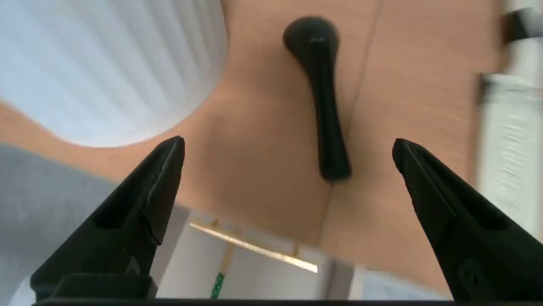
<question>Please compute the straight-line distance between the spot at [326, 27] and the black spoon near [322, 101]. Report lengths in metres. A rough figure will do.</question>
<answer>roughly 0.06m</answer>
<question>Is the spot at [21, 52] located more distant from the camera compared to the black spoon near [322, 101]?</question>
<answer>no</answer>
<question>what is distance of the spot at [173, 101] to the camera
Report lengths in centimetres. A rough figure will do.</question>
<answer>roughly 20cm</answer>
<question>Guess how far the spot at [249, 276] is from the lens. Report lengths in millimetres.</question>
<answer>roughly 527mm</answer>
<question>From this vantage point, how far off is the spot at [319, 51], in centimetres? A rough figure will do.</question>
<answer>roughly 21cm</answer>
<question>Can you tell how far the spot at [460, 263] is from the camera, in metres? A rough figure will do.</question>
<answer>roughly 0.08m</answer>
